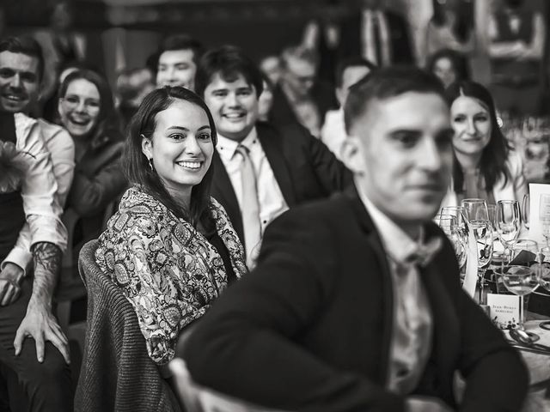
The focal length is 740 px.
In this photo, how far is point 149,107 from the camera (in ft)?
7.43

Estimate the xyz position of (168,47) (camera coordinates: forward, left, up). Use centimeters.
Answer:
(386, 56, 83)

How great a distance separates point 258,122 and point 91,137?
774 millimetres

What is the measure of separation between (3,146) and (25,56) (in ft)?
1.42

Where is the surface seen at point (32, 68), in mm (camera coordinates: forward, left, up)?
(2830, 926, 526)

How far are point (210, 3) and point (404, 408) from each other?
8954 millimetres

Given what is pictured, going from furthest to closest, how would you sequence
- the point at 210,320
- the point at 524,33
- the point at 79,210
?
the point at 524,33
the point at 79,210
the point at 210,320

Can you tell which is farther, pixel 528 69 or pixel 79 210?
pixel 528 69

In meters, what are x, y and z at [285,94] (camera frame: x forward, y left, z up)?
(6.10, -0.09, 0.91)

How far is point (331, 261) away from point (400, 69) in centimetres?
35

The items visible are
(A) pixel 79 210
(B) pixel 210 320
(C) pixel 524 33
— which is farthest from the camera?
(C) pixel 524 33

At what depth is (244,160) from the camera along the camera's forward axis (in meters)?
3.17

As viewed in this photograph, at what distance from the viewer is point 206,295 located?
210 centimetres

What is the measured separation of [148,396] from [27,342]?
61 cm

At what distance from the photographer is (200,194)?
2.40 m

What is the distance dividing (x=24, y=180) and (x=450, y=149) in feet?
6.01

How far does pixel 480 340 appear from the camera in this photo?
1.38m

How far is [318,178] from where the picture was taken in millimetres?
3383

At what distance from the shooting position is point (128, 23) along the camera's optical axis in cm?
952

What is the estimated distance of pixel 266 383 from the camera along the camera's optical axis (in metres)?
1.13

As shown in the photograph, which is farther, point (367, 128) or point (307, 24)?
point (307, 24)

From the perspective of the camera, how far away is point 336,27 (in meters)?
8.17

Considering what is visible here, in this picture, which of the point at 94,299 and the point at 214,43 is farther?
the point at 214,43
